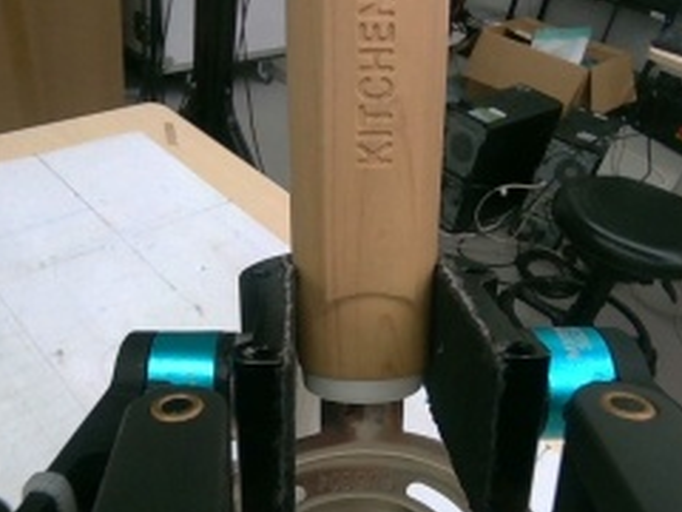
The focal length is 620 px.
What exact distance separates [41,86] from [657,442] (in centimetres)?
218.5

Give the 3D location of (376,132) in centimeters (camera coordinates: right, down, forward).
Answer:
(0.5, -1.8, 9.0)

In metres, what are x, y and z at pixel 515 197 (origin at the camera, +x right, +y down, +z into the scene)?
(0.511, -0.170, 1.870)

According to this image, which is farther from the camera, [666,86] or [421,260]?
[666,86]

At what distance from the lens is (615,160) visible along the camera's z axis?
8.593 feet

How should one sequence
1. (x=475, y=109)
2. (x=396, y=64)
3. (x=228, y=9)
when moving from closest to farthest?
1. (x=396, y=64)
2. (x=228, y=9)
3. (x=475, y=109)

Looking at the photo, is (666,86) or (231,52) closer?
(231,52)

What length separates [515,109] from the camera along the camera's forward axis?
1.808 m

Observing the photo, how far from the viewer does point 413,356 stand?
0.099 meters

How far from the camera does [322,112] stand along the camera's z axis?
89mm

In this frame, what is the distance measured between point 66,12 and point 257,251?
1652 mm

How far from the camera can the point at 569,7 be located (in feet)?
10.168

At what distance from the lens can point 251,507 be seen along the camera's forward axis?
7.4 centimetres

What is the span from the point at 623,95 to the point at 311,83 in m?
2.991

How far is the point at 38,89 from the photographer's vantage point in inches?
75.67

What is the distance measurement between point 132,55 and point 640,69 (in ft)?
7.291

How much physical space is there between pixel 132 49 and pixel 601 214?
174.1 cm

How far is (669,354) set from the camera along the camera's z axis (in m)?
1.676

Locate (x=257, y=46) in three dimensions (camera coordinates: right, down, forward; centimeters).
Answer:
(-34.7, -85.3, 254.4)

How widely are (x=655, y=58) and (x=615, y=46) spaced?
1.715 m

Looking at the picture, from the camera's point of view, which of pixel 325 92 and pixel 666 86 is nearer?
pixel 325 92

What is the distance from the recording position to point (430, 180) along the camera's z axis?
0.095m

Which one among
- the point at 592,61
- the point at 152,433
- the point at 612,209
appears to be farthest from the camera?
the point at 592,61
